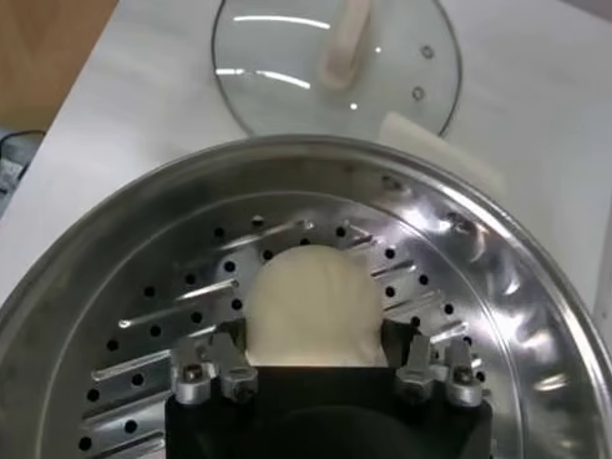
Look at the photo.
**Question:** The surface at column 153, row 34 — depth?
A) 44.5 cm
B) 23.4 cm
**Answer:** A

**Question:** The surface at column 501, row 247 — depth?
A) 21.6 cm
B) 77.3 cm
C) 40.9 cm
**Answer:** A

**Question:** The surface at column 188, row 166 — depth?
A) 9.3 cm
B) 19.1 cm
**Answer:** B

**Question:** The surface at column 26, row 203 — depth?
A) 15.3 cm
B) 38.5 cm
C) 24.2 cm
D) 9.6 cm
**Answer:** B

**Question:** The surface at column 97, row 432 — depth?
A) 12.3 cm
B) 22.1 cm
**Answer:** B

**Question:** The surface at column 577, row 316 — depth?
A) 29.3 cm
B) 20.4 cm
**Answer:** B

